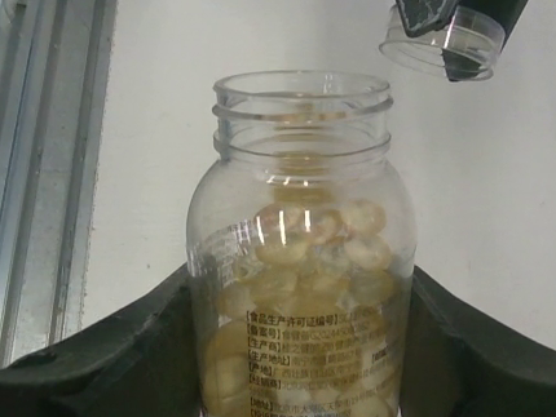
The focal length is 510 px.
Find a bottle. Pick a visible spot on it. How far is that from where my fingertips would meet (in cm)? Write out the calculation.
Where the fingertips would meet: at (302, 267), depth ≈ 14.9 cm
Bottle: at (303, 235), depth ≈ 9.0 cm
Forward = object depth − fingertip depth = 9.0 − 14.9 = -5.9 cm
Right of the fingertips ≈ 0.1 cm
Down from the fingertips ≈ -1.3 cm
Straight-line distance = √(forward² + right² + down²) = √((-5.9)² + 0.1² + (-1.3)²) = 6.0 cm
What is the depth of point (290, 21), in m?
0.421
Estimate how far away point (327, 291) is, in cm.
9.2
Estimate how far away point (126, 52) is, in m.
0.393
